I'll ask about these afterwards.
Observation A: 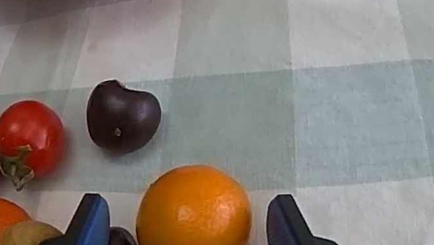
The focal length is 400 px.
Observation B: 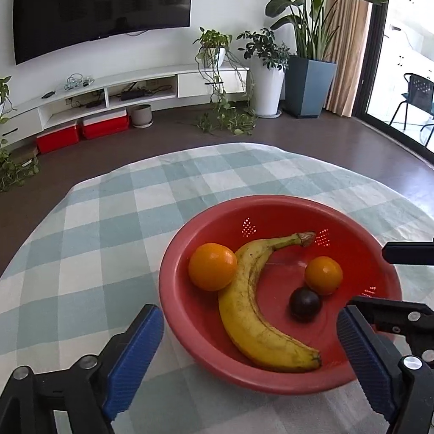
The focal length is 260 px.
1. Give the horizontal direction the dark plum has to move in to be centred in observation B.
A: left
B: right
A
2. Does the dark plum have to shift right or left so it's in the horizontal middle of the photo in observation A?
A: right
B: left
A
